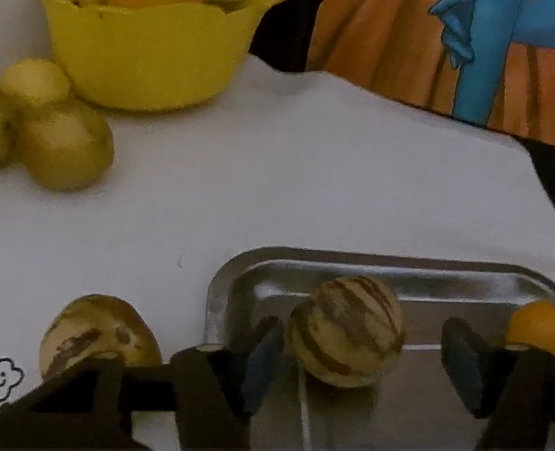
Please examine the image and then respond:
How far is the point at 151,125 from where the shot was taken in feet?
1.164

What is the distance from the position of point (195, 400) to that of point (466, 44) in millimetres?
694

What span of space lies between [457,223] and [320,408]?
0.615 ft

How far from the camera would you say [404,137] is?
0.410 m

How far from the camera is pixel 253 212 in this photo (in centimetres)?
29.3

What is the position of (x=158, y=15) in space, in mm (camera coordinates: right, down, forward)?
(-82, -134, 281)

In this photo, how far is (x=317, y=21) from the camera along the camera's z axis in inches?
26.01

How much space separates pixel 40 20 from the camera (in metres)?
0.362

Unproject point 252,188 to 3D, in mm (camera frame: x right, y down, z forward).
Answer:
(-17, -25, 314)

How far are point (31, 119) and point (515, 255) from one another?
329 mm

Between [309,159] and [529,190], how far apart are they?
0.201 m

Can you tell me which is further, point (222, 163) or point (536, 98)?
point (536, 98)

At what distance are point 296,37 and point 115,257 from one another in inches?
21.33

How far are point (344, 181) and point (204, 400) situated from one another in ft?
0.878

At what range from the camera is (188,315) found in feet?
0.734

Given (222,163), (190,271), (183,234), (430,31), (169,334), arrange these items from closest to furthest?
1. (169,334)
2. (190,271)
3. (183,234)
4. (222,163)
5. (430,31)

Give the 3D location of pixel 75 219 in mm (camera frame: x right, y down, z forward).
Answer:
(-120, -3, 261)

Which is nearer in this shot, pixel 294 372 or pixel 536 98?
pixel 294 372

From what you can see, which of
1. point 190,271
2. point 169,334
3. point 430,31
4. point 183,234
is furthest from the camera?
point 430,31

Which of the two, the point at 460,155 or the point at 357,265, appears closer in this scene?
the point at 357,265

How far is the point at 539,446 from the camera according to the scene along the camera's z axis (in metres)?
0.057

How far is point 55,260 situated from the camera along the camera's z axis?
235mm

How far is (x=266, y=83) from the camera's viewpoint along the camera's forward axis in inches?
17.61
